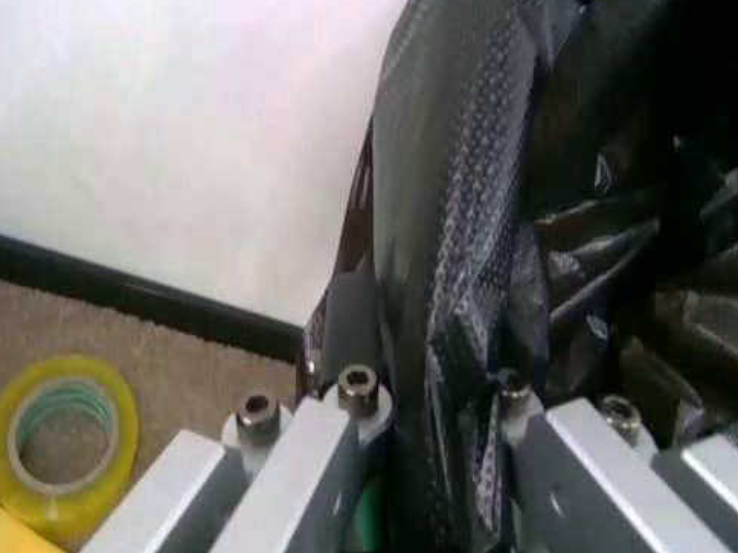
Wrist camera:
With the spot at pixel (195,0) set to zero depth, the spot at pixel (136,236) sits at 13.8 cm.
Looking through the camera, the spot at pixel (87,212) is about 46.1 cm away.
The straight-line distance between the spot at pixel (31,498) and the spot at pixel (319,47) is 36.5 cm.
The z-distance from the camera to the spot at pixel (31,498) is 40.8 cm.
In this photo, of the spot at pixel (563,520) and the spot at pixel (48,297), the one closer to the camera is the spot at pixel (563,520).
